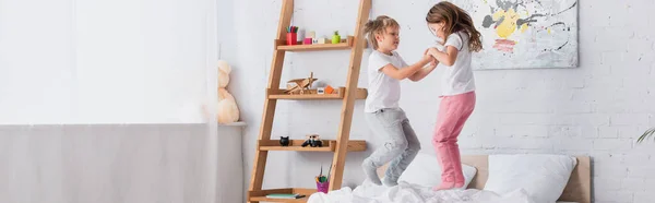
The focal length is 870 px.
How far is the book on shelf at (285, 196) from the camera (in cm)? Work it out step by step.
Edge pixels: (266, 196), (305, 196)
True size ≈ 20.6 cm
Apparent size = 305 − 266 = 39 px
Distance = focal length × true size / apparent size = 870 × 20.6 / 39 = 459.5 cm
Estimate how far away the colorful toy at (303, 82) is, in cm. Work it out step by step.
Edge pixels: (285, 92), (317, 79)
True size ≈ 18.8 cm
Apparent size = √((317 − 285)² + (92 − 79)²) = 35 px
Distance = focal length × true size / apparent size = 870 × 18.8 / 35 = 467.3 cm
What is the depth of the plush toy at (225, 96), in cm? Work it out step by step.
Edge pixels: (226, 61), (226, 124)
True size ≈ 35.4 cm
Apparent size = 124 − 61 = 63 px
Distance = focal length × true size / apparent size = 870 × 35.4 / 63 = 488.9 cm
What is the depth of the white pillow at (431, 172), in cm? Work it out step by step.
Edge pixels: (407, 166), (473, 178)
True size ≈ 33.0 cm
Apparent size = √((473 − 407)² + (178 − 166)²) = 67 px
Distance = focal length × true size / apparent size = 870 × 33.0 / 67 = 428.5 cm
